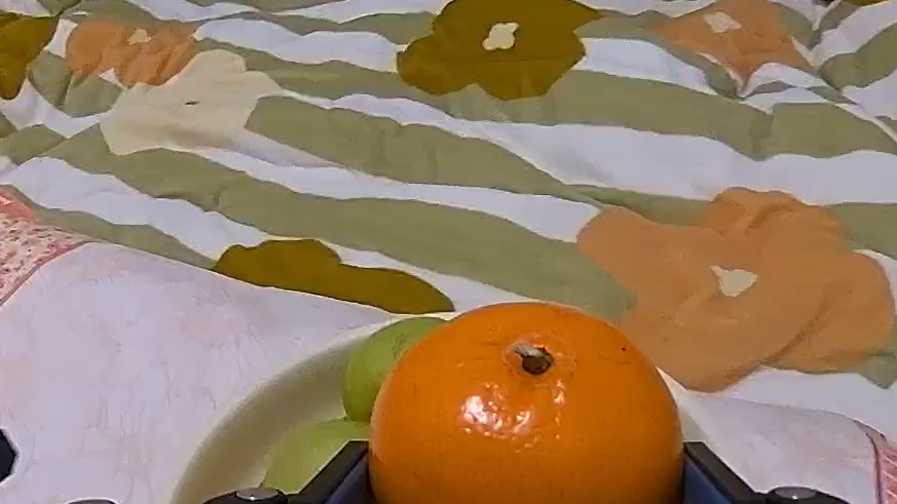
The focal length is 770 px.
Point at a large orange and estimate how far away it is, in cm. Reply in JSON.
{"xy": [522, 429], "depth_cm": 11.5}
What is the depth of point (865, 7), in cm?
96.4
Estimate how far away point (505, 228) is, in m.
0.684
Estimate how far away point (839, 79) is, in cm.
94.2
